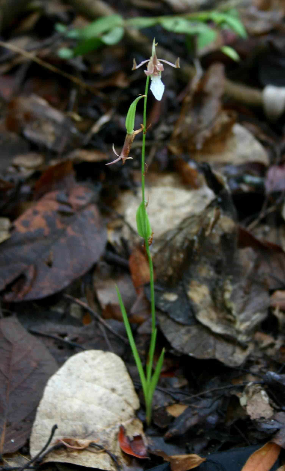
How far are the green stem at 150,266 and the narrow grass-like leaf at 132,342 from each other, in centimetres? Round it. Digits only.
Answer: 4
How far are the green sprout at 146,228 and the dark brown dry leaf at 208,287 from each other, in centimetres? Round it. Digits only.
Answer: 10
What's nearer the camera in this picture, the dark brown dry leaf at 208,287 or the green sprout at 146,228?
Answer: green sprout
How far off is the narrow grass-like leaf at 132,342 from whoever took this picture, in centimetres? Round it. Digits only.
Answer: 33
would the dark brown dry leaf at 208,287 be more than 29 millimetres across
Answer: Yes.
